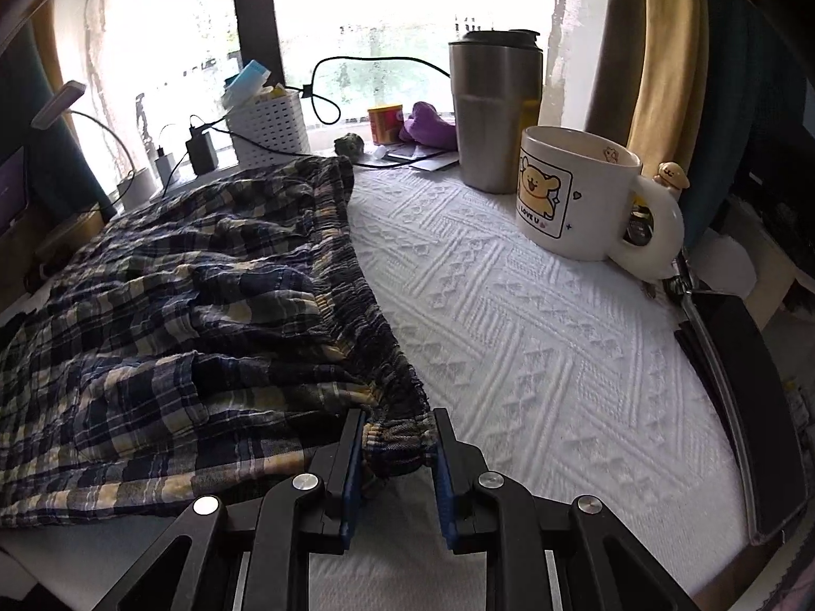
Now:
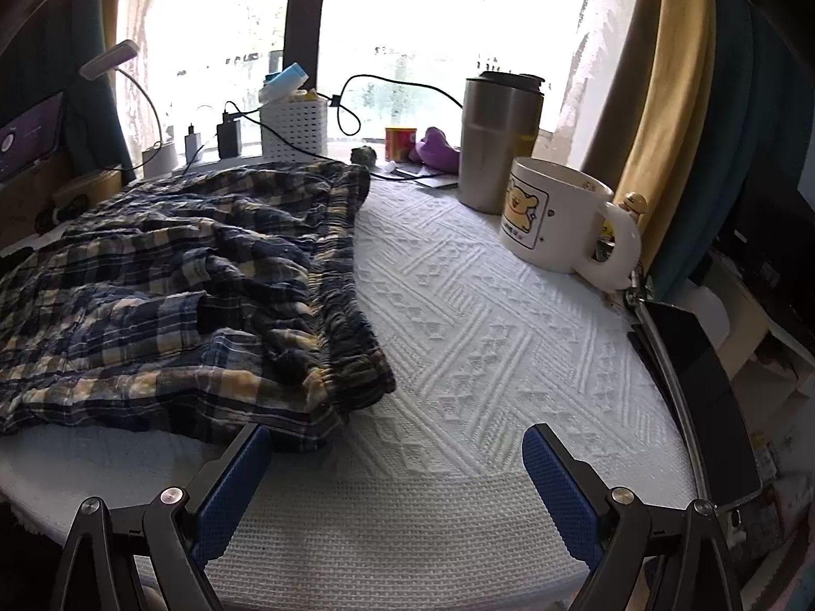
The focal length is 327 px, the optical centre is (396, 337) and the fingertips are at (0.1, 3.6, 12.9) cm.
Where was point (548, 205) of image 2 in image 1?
[572, 186]
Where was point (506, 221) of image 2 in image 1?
[523, 206]
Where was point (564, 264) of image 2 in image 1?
[597, 252]
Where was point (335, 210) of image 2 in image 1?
[323, 212]
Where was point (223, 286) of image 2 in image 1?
[218, 342]
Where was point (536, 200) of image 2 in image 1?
[557, 181]
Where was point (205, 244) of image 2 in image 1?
[183, 289]
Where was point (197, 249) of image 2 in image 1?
[175, 300]
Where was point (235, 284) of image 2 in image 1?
[234, 339]
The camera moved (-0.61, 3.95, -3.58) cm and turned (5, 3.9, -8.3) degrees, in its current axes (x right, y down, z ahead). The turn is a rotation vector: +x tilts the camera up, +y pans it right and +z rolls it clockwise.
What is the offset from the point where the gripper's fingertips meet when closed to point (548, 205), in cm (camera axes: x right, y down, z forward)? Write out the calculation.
Match in image 1: (572, 186)
Lens distortion: significant, but it mostly cancels in the depth
Corrected for the turn = (572, 186) rotated by (-5, -3.9, 8.3) degrees = (556, 247)
Parallax in y = 247 - 205 = 42 px
Pixels from centre = 247 - 337 = -90 px
Depth = (focal length · move down - pixels from centre · move ahead) / parallax = (327 · 3.95 - (-90) · (-3.58)) / 42 = (1291.65 - 322.2) / 42 = 969.45 / 42 = 23.1 cm
Right of the camera ≈ 12.4 cm
Down from the camera ≈ -10.8 cm
Offset = (right, down, depth) - fingertips = (12.4, -10.8, 23.1) - (0.1, 3.6, 12.9) = (12.3, -14.4, 10.2) cm
Is that point where the fingertips would close? no
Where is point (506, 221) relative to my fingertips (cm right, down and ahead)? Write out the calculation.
Match in image 1: (523, 206)
Lens distortion: significant, but it mostly cancels in the depth
Corrected for the turn = (523, 206) rotated by (-5, -3.9, 8.3) degrees = (509, 258)
Parallax in y = 258 - 221 = 37 px
Pixels from centre = 258 - 337 = -79 px
Depth = (focal length · move down - pixels from centre · move ahead) / parallax = (327 · 3.95 - (-79) · (-3.58)) / 37 = (1291.65 - 282.82) / 37 = 1008.83 / 37 = 27.3 cm
Right of the camera ≈ 10.0 cm
Down from the camera ≈ -10.7 cm
Offset = (right, down, depth) - fingertips = (10.0, -10.7, 27.3) - (0.1, 3.6, 12.9) = (9.9, -14.3, 14.4) cm
Is that point where the fingertips would close? no
